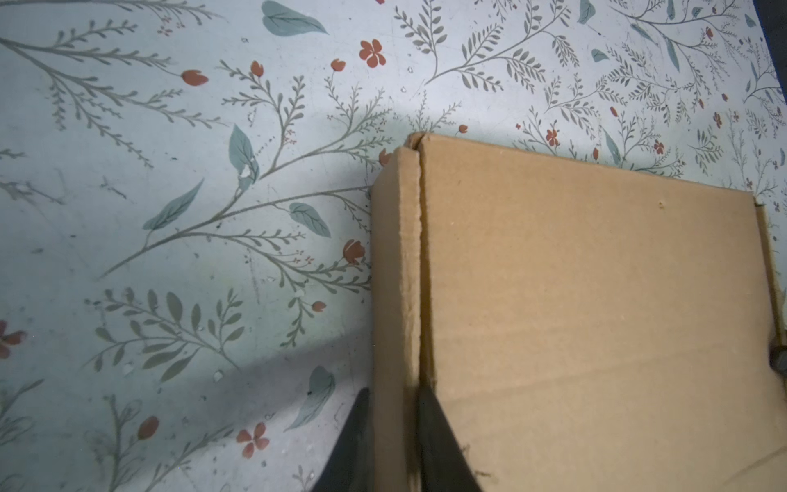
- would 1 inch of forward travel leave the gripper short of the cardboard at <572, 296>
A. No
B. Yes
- B
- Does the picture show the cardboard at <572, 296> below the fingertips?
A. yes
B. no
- B
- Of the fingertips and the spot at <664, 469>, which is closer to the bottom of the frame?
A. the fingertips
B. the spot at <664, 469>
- B
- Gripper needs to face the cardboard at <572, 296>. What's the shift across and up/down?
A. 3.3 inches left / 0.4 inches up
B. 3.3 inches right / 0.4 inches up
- B
